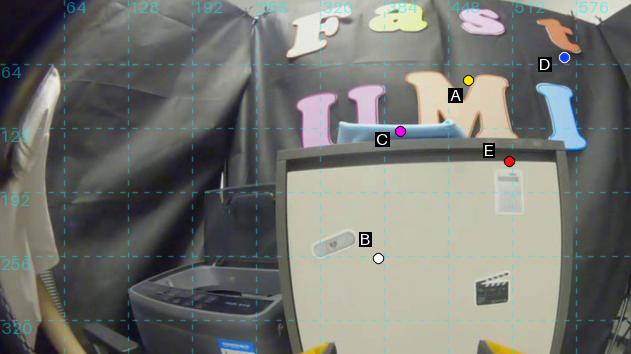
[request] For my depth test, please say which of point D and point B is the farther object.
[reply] point D
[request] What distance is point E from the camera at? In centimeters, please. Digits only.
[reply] 26.9
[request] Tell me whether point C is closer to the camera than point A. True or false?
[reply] true
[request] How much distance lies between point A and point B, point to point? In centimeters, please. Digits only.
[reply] 79.5
